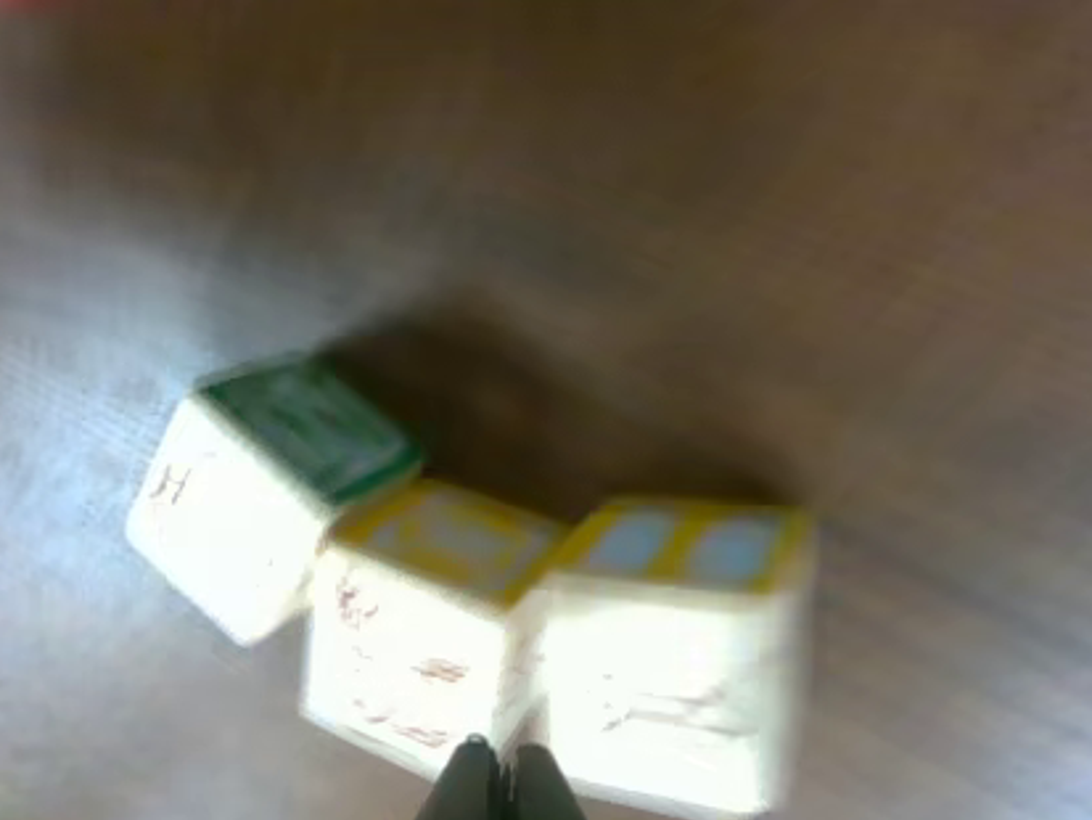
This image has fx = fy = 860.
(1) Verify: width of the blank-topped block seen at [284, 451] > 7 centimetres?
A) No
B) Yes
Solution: A)
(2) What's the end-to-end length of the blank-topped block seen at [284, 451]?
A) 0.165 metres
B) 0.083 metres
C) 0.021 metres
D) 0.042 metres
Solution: D)
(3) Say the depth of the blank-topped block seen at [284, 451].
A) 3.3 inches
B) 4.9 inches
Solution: B)
